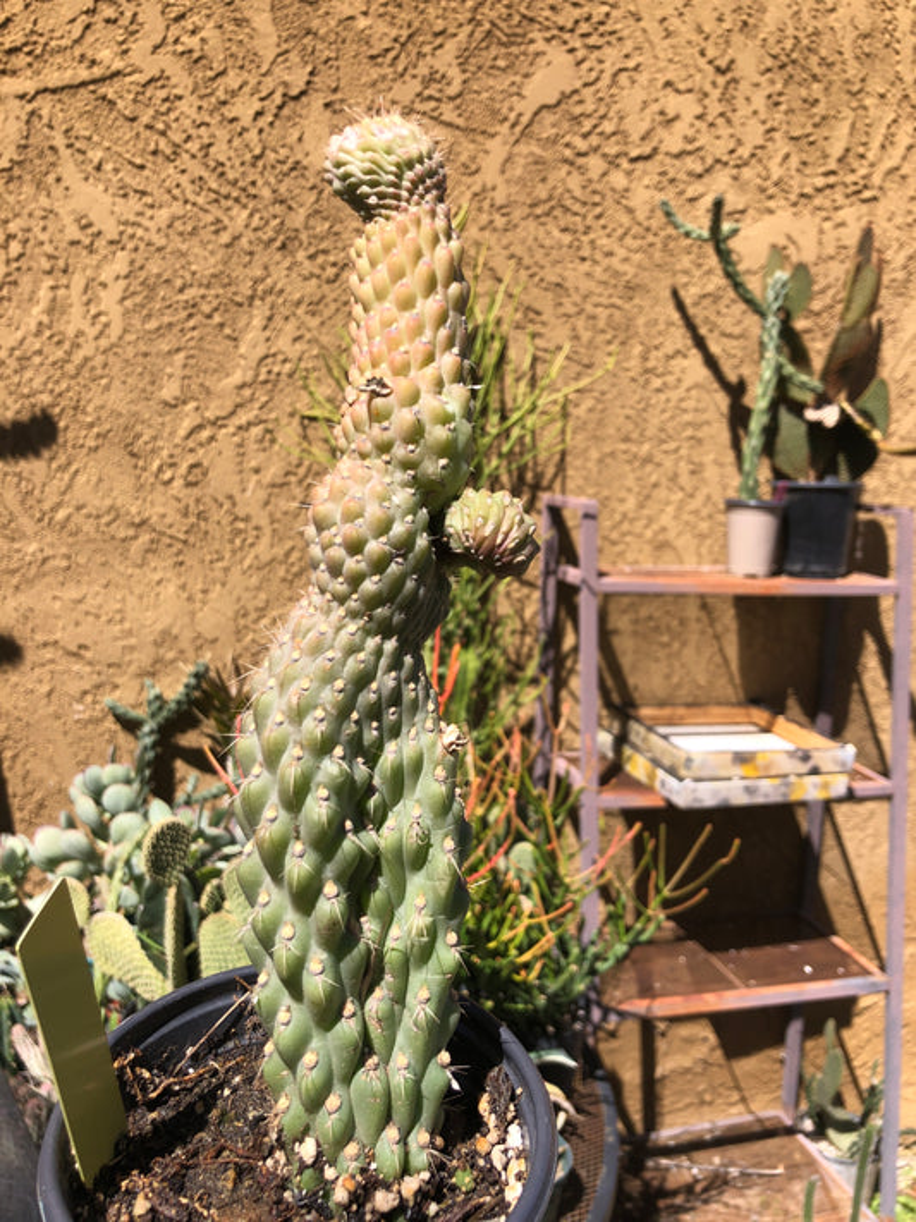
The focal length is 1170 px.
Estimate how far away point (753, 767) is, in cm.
133.0
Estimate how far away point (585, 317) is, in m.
1.440
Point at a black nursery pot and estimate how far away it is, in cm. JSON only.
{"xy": [818, 526], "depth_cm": 138.6}
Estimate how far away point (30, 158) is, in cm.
128.0
